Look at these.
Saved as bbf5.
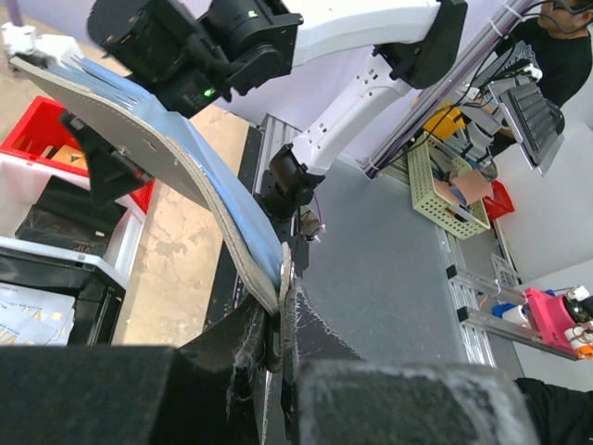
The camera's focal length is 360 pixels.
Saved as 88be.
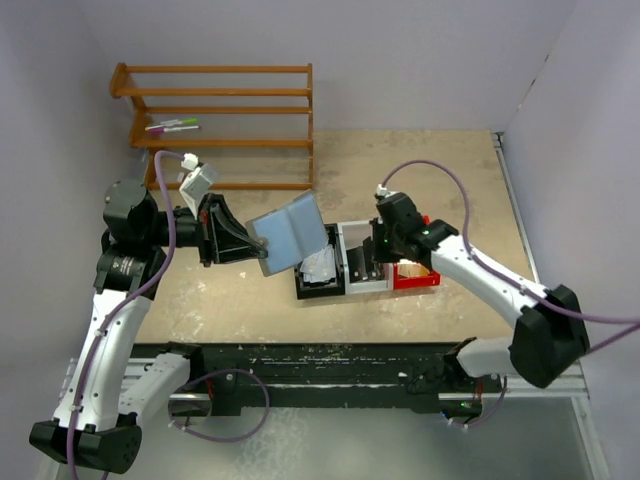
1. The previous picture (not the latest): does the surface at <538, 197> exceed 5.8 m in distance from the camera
No.
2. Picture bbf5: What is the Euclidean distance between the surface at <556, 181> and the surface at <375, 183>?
About 2.445 m.
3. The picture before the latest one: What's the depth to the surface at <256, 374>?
About 0.072 m.
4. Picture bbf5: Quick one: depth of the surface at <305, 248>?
About 0.683 m.
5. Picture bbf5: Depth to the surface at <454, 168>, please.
About 1.088 m.
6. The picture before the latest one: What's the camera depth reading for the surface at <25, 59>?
About 0.293 m.
